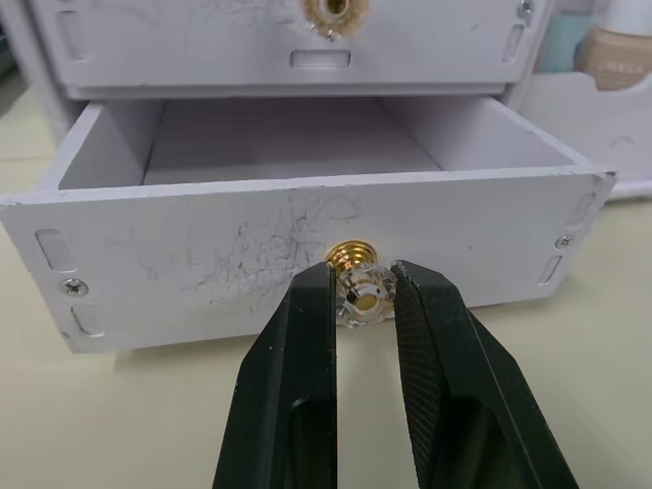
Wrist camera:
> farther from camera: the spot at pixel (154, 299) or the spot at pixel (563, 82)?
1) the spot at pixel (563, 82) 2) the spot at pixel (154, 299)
1)
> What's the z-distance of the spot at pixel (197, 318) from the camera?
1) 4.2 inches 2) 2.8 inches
1)
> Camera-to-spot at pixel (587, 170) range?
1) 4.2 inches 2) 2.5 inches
1)
